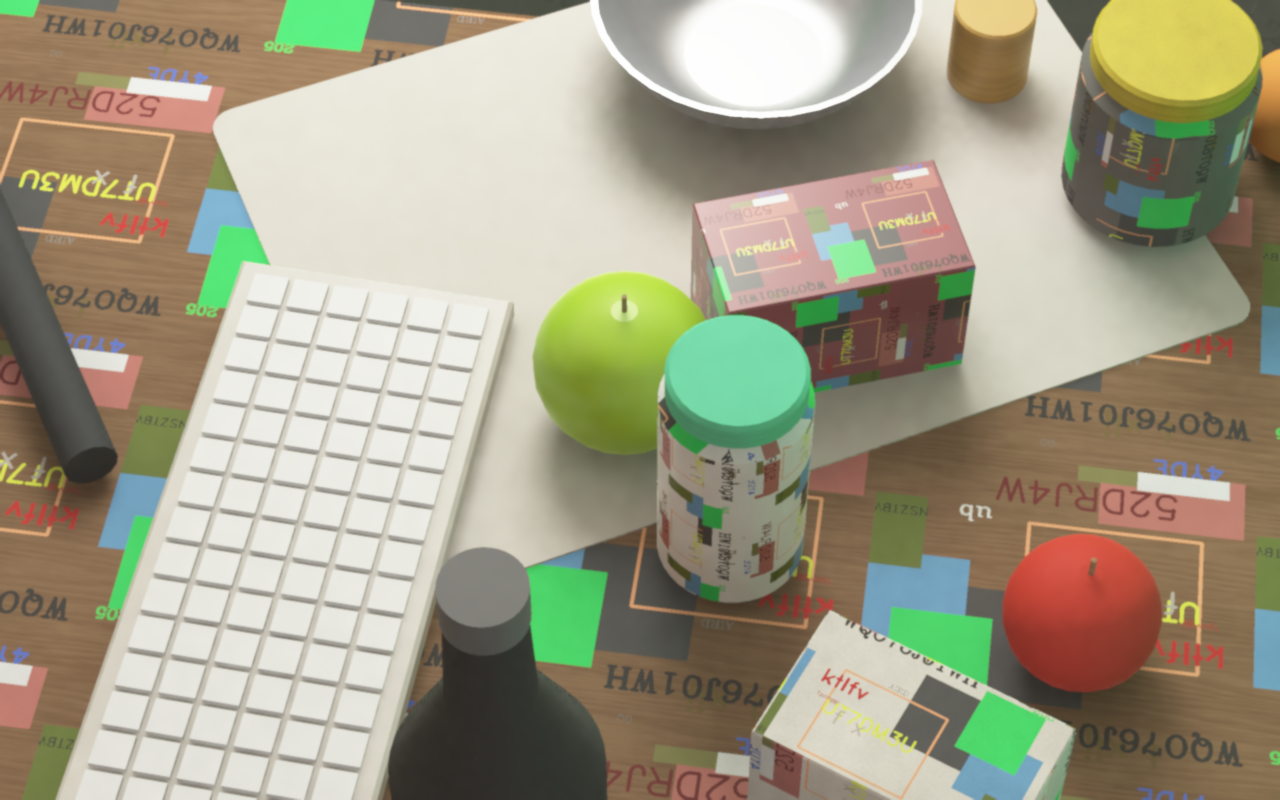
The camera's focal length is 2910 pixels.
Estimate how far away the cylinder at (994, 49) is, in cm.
142.0
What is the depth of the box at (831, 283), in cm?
131.8
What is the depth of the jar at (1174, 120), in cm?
131.7
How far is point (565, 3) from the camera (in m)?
2.65
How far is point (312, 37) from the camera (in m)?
1.47
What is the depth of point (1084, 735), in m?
1.23
